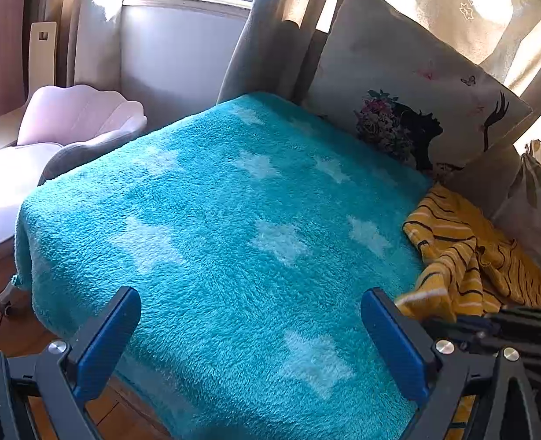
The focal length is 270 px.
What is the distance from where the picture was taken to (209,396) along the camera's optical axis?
5.37 inches

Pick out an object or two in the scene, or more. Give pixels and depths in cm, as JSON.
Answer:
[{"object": "printed pillow", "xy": [407, 90], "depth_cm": 35.3}, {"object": "pale pink shell chair", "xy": [46, 152], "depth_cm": 60.4}, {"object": "blanket", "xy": [218, 223], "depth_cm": 23.2}, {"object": "garment", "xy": [469, 253], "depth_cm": 28.0}]

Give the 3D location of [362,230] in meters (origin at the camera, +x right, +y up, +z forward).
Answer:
(0.102, -0.012, 0.288)

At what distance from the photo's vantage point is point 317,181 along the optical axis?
12.87 inches

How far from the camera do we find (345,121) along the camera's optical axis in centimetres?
46.6

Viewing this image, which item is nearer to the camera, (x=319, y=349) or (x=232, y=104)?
(x=319, y=349)

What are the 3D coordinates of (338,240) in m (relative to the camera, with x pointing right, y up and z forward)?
(0.068, -0.021, 0.262)

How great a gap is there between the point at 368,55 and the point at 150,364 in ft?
1.523

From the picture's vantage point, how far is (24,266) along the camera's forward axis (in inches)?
7.74

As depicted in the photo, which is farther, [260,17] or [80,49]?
[80,49]

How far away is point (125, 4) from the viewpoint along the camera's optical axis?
56.1 centimetres

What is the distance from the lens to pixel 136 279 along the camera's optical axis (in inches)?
6.64

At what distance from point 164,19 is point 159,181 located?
64.7 centimetres

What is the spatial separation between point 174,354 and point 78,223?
0.128 meters

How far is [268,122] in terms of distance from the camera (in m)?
0.397

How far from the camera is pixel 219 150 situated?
0.309 m

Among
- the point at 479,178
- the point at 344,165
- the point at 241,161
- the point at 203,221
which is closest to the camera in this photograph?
the point at 203,221

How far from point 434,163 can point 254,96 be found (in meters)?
0.358
